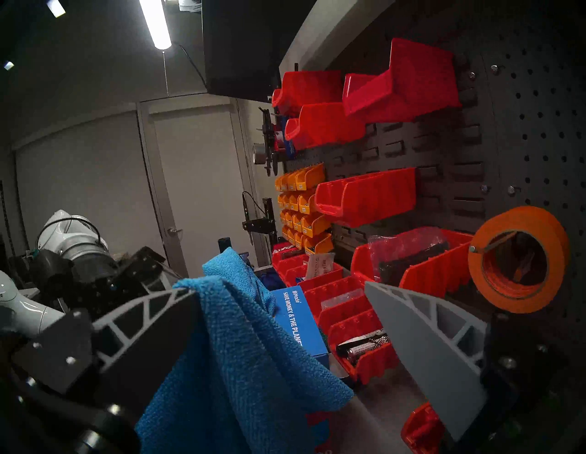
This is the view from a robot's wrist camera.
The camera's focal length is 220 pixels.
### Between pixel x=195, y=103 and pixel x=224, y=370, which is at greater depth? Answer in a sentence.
Pixel x=195, y=103 is further.

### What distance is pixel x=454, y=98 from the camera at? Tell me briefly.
Estimated at 25.6 centimeters.

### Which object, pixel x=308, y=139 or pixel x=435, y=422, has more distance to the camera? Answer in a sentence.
The farther one is pixel x=308, y=139.

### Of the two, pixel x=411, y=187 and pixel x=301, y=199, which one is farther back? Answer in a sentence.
Pixel x=301, y=199 is the farther one.

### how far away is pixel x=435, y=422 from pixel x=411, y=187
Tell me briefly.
Approximately 34.1 centimeters.

